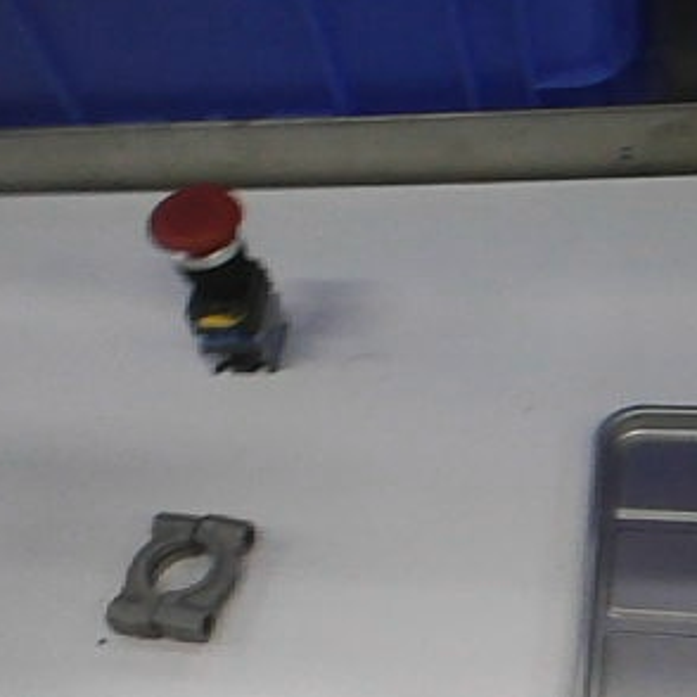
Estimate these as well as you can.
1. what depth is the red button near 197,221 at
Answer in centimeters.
That's 45.8 cm.
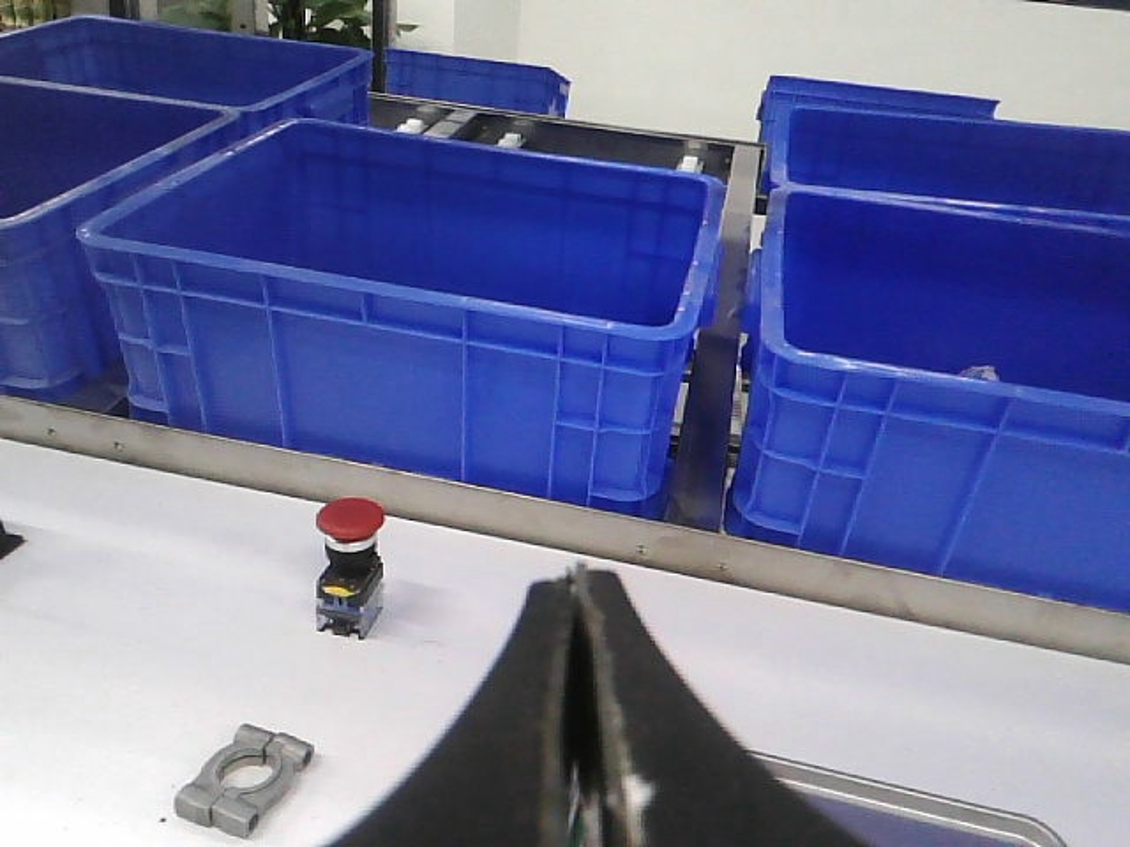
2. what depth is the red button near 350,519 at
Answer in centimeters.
That's 49.6 cm.
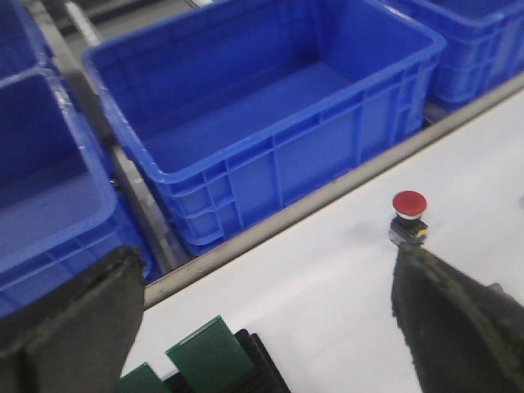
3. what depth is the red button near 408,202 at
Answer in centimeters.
That's 47.5 cm.
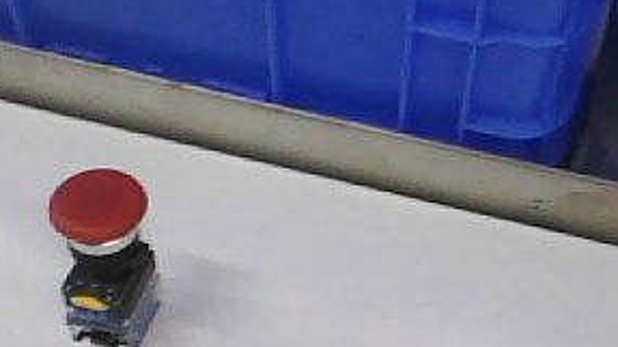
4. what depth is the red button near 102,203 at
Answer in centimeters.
That's 40.9 cm.
